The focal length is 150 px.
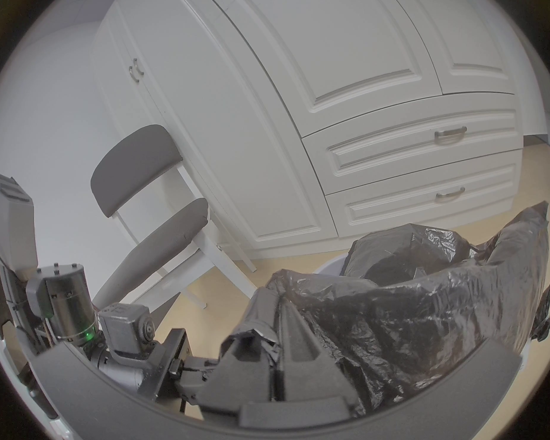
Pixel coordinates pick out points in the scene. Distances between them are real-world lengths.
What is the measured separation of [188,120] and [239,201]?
34.3 cm

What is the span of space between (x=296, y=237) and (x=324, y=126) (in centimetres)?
40.1

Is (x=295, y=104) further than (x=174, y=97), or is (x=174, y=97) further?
(x=174, y=97)

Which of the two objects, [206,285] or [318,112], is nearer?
[318,112]

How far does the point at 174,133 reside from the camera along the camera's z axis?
18.11 inches

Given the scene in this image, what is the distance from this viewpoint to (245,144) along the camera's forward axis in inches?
16.87

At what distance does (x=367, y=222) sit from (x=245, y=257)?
1.783 ft

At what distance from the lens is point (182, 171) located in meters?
0.50

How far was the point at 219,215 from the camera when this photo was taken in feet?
2.16

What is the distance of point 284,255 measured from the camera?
705 mm

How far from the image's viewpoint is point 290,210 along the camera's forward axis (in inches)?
20.89

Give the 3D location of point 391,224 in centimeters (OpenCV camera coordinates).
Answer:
(38.5, 1.5, 43.6)

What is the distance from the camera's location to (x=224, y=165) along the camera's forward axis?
0.49 metres

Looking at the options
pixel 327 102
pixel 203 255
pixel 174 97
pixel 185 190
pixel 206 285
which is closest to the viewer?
pixel 203 255

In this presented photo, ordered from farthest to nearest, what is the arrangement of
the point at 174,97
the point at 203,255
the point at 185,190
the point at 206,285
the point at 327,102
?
the point at 206,285
the point at 185,190
the point at 174,97
the point at 327,102
the point at 203,255

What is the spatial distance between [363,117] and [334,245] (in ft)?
1.45

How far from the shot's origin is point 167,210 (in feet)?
2.44

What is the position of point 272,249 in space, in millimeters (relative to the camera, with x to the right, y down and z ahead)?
(-13, 134, 700)

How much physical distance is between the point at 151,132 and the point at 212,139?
250 mm

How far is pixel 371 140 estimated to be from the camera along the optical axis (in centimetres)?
32.0

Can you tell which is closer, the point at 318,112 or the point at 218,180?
the point at 318,112

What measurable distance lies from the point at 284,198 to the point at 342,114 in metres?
0.30

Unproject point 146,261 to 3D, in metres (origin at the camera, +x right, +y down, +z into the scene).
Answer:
(-0.210, 0.067, 0.198)
